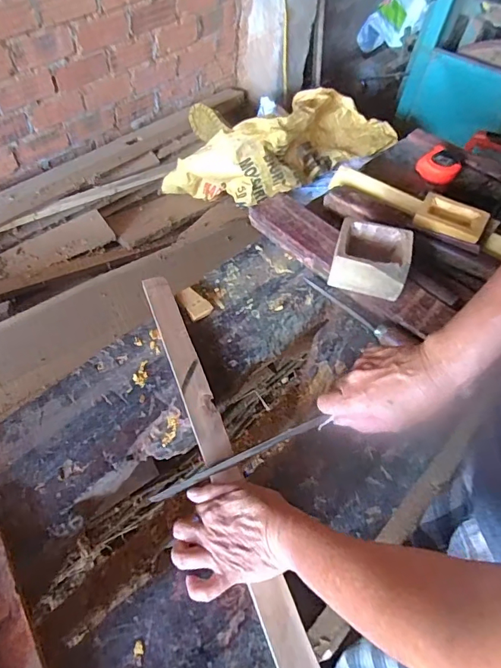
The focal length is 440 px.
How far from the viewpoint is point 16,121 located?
1198 millimetres

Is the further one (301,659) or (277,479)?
(277,479)

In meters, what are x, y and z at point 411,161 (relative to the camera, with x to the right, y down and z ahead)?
(0.307, -0.337, 0.870)

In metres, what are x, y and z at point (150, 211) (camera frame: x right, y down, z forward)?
(-0.331, -0.404, 1.410)

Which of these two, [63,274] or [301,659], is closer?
[301,659]

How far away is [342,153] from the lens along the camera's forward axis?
1.502 m

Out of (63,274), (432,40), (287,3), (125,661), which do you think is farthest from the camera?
(432,40)

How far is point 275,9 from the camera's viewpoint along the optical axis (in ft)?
4.748

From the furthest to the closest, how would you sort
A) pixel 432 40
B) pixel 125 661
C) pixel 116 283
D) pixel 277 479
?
pixel 432 40 → pixel 116 283 → pixel 277 479 → pixel 125 661

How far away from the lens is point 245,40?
164.0 centimetres

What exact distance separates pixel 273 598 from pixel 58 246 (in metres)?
1.105

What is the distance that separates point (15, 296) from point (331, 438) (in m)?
0.901

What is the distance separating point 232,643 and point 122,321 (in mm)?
704

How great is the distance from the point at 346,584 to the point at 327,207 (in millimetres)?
606

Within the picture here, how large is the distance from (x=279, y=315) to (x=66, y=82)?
110.2 cm

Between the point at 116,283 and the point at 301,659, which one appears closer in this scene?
the point at 301,659

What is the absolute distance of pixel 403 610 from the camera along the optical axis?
269mm

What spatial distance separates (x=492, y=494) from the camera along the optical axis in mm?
377

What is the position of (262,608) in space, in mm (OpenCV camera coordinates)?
(9, 259, 442)

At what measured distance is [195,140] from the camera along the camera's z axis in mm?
1540

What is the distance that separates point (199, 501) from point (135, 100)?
1.426m

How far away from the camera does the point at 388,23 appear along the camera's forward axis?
7.016ft

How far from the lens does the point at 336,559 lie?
0.342 metres
